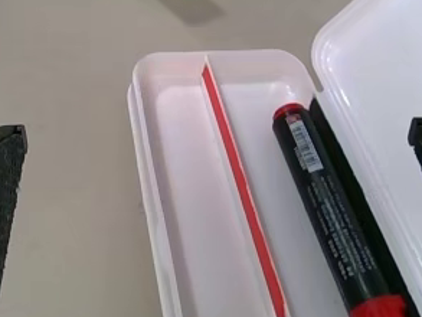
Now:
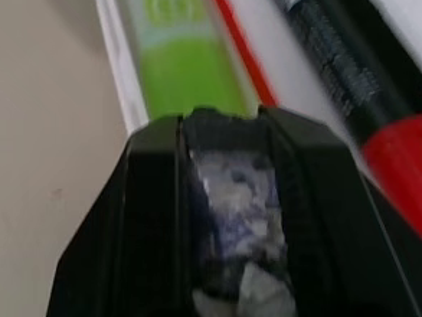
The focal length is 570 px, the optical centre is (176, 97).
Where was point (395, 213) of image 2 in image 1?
on the gripper
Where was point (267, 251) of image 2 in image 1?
out of view
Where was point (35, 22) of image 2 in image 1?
[83, 166]
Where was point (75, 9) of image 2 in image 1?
[116, 156]
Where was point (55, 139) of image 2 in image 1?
[97, 280]
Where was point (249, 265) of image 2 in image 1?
out of view
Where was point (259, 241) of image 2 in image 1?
out of view
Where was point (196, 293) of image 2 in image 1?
out of view
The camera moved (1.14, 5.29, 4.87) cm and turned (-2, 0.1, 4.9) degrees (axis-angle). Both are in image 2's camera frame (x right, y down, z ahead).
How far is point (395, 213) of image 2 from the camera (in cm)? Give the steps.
Same point in image 1: it moves with the camera, so can't triangulate
Depth ≈ 6.6 cm
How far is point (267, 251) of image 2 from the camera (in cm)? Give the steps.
Same point in image 1: out of view, so can't triangulate
Depth ≈ 6.7 cm
